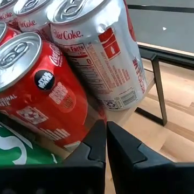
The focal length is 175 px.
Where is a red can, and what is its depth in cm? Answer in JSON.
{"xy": [36, 92], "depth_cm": 11.2}
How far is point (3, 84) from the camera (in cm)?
10.4
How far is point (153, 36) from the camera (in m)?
1.671
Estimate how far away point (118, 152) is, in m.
0.074
